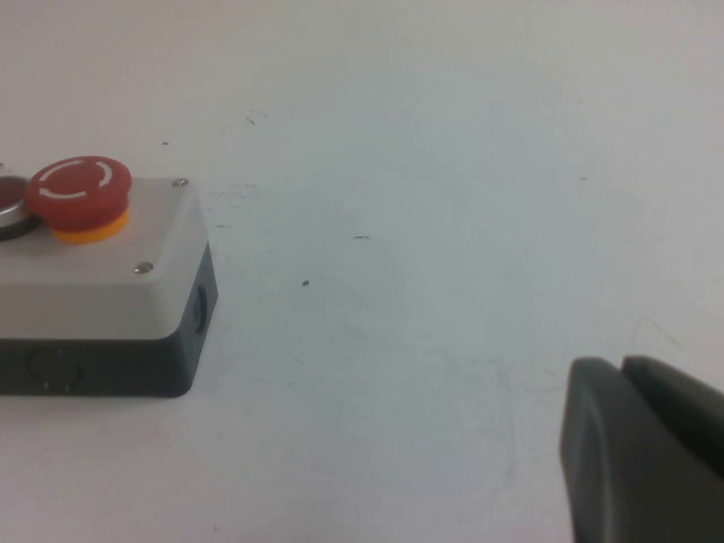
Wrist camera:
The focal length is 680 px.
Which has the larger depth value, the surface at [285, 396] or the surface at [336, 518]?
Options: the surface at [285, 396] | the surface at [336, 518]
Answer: the surface at [285, 396]
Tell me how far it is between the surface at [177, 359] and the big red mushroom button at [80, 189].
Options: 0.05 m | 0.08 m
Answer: 0.08 m
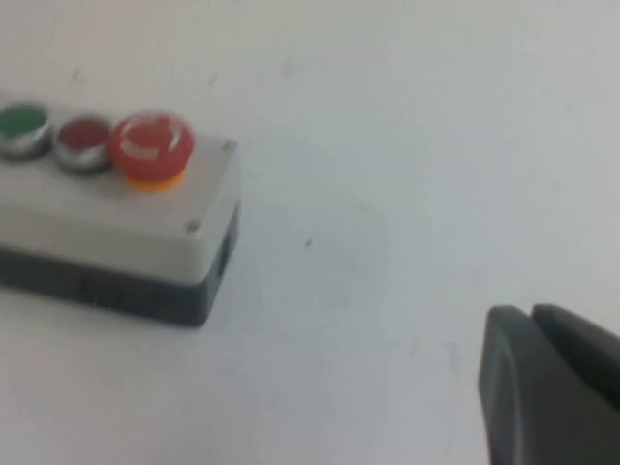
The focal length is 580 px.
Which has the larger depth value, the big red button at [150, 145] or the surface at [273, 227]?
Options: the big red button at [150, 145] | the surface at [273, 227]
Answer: the surface at [273, 227]
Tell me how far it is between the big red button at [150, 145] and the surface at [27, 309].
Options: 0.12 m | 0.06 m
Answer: 0.12 m
